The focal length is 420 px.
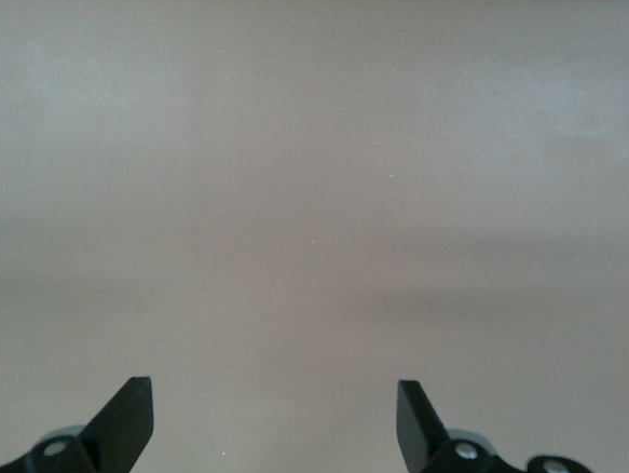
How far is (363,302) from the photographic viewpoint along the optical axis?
0.58 metres

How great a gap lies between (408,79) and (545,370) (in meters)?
0.46

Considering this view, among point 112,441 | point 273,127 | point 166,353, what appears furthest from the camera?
point 166,353

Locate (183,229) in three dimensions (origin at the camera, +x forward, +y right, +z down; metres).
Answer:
(0.550, -0.173, -0.009)

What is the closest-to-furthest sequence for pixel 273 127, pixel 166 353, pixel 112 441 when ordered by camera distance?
1. pixel 112 441
2. pixel 273 127
3. pixel 166 353

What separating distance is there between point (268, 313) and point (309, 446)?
0.722 ft

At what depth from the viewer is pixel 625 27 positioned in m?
0.52

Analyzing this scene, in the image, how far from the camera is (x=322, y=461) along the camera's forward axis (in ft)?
2.06

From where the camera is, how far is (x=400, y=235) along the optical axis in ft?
1.85

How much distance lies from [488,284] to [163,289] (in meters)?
0.45

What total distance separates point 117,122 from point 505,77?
1.621 ft

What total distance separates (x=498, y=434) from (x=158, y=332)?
52.7cm

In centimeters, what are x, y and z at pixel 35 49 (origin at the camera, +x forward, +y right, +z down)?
(49.9, -34.2, -22.9)

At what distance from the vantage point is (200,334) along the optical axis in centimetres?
58.1

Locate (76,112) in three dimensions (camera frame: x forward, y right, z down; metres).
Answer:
(0.516, -0.300, -0.156)

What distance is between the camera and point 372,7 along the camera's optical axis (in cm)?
50.6

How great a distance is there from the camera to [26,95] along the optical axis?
20.02 inches

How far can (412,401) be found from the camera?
13.1 cm

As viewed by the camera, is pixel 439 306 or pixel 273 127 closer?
pixel 273 127

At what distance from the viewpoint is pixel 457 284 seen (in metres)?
0.58

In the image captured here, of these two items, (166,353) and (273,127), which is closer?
(273,127)

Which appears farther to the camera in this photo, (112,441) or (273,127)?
(273,127)

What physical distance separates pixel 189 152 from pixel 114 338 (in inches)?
11.09
